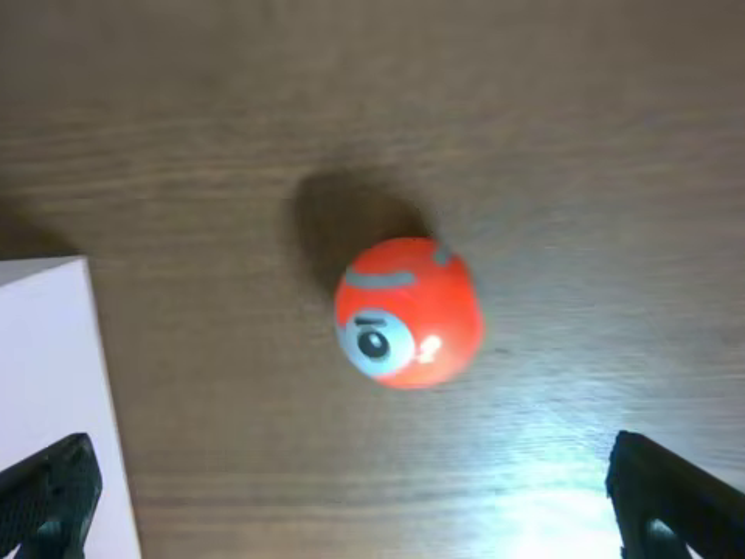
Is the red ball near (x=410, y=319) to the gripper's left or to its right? Right
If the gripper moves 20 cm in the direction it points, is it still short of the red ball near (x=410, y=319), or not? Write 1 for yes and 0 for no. 0
